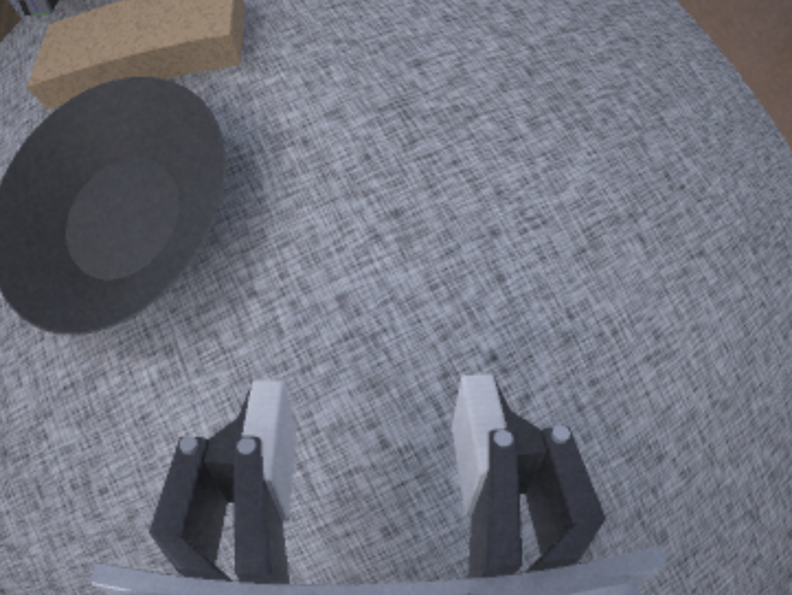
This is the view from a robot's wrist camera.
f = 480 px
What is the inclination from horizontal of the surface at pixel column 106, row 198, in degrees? 0 degrees.
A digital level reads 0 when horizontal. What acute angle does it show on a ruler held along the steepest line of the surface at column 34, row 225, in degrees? 42 degrees.
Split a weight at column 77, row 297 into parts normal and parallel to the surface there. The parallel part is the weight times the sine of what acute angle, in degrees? 42 degrees.
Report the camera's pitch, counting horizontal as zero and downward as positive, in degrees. 75 degrees.
